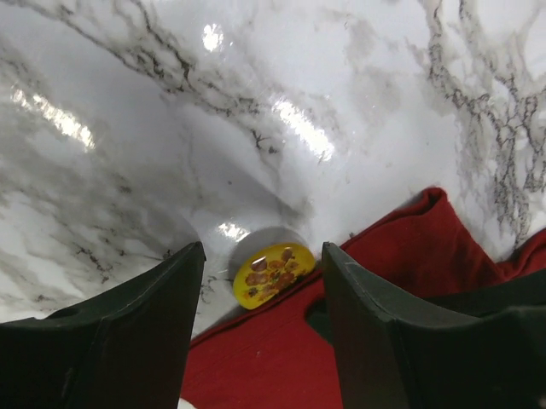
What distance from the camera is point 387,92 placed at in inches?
5.78

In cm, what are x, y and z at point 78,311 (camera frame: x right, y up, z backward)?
(-4.5, -2.4, -7.6)

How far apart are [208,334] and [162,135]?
0.349ft

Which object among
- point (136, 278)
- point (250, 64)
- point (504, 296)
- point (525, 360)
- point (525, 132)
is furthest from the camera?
point (525, 132)

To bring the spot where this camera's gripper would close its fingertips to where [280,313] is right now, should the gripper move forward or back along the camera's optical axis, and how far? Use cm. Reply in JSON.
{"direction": "forward", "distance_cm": 3.1}

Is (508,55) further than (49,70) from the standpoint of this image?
Yes

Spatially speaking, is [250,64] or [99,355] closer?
[99,355]

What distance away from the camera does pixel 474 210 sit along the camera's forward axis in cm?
19.6

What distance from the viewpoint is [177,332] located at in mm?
112

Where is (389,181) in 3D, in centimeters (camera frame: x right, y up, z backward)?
(5.8, 1.3, -16.9)

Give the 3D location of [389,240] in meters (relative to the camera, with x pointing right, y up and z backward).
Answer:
(0.062, -0.017, -0.181)

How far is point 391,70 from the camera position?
0.469ft

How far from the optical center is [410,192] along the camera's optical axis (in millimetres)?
175

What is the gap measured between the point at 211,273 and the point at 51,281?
0.067 metres

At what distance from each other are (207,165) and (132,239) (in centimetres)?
4.5

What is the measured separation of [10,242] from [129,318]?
8.7 cm

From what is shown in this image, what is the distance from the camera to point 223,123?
0.132 meters

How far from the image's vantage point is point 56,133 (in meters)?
0.116

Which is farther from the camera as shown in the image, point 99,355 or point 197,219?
point 197,219

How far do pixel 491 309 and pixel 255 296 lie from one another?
0.350 ft

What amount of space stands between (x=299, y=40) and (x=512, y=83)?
116 mm

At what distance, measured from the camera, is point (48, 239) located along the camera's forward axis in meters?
0.131

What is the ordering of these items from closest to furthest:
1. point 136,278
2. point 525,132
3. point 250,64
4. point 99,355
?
point 99,355 → point 136,278 → point 250,64 → point 525,132

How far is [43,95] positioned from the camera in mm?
110

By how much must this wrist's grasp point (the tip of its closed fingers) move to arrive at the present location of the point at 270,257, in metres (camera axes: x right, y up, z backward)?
(0.004, -0.005, -0.009)

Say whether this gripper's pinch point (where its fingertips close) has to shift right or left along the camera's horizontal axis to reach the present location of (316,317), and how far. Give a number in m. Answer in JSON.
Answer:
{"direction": "right", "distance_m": 0.028}

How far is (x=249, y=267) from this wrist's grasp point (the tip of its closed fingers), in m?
0.013
